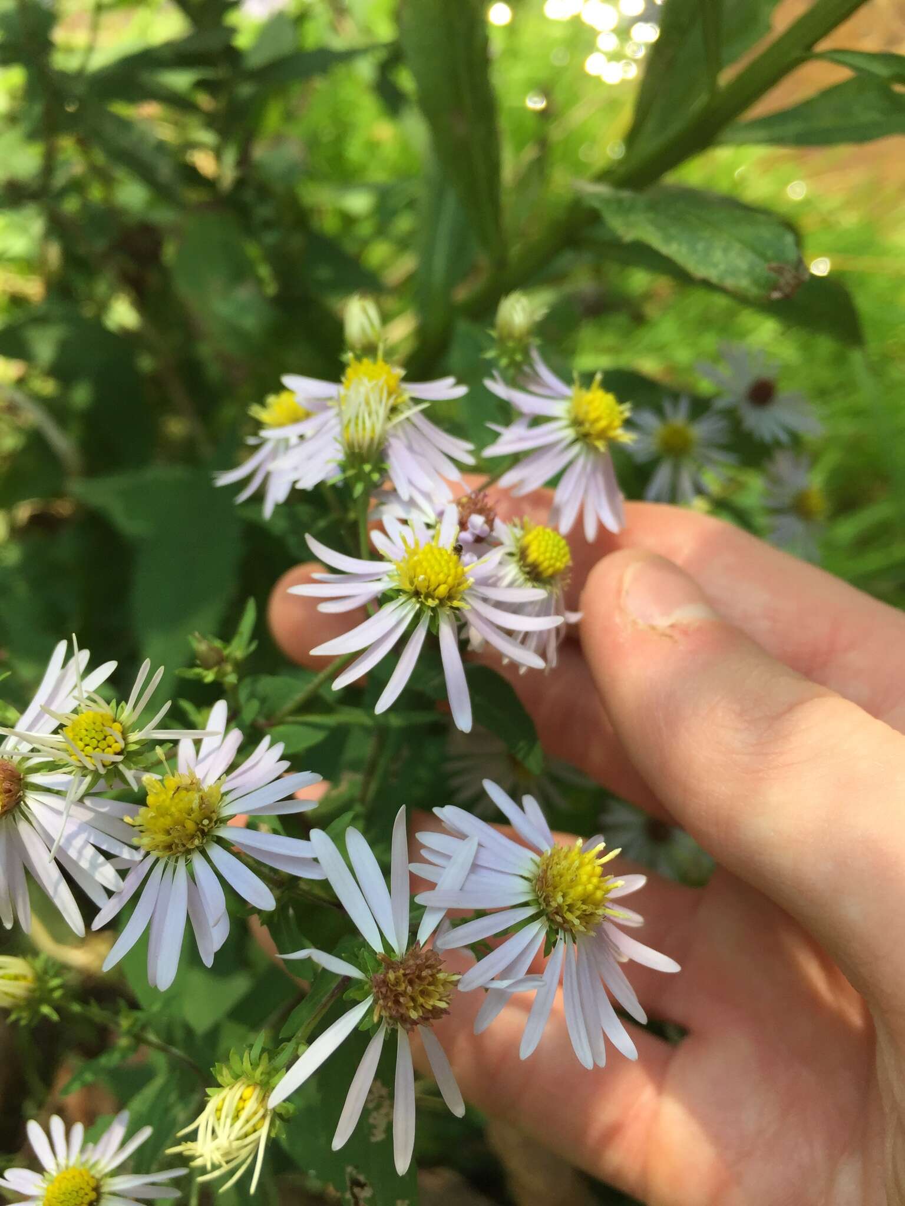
Give me the longest visible dimension of the white aster flower at 383,982. 1.2 inches
Which is the more faraway one, the yellow disc floret at 178,813 or the serrated green leaf at 707,238? the serrated green leaf
